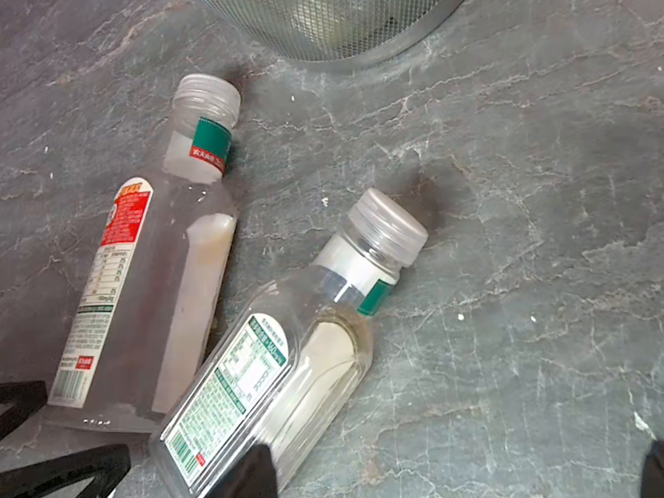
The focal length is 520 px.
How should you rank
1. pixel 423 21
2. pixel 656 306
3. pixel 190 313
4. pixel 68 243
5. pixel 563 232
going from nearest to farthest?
pixel 656 306 < pixel 563 232 < pixel 423 21 < pixel 190 313 < pixel 68 243

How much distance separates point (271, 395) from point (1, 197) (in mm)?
397

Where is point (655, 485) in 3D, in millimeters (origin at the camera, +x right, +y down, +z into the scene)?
(52, 36, 81)

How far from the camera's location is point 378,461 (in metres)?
0.29

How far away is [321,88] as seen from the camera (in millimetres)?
356

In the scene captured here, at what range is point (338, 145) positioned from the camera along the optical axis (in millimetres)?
339

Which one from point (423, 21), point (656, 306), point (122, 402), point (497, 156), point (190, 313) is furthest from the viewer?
point (190, 313)

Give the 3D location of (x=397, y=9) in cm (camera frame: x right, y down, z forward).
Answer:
(3.8, -12.9, 29.0)

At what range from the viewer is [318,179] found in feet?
1.12

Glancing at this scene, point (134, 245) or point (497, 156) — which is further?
point (134, 245)

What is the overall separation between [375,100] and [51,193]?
30.8 centimetres

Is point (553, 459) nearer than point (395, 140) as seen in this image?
Yes

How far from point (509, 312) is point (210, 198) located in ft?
0.67

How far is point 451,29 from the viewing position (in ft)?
1.00

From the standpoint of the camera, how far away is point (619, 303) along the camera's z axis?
22.7cm

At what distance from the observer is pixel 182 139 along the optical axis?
351 millimetres

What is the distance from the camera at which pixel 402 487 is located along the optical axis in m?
0.28

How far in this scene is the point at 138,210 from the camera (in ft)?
1.07

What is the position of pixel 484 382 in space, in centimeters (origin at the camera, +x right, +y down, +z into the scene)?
(7.7, 6.2, 26.0)

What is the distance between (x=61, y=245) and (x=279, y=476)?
0.941 ft

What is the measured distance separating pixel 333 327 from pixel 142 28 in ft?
1.14

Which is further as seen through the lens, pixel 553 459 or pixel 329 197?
pixel 329 197

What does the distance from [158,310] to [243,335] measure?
0.288 feet
